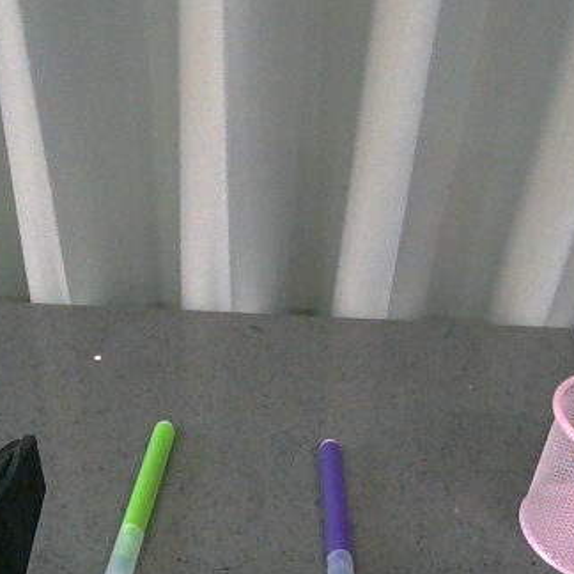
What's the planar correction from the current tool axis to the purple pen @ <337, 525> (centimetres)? The sideways and vertical offset from the gripper's axis to the purple pen @ <337, 525> is 4.2 cm right and 26.0 cm down.
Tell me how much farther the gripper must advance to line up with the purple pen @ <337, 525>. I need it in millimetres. I'd say 239 mm.
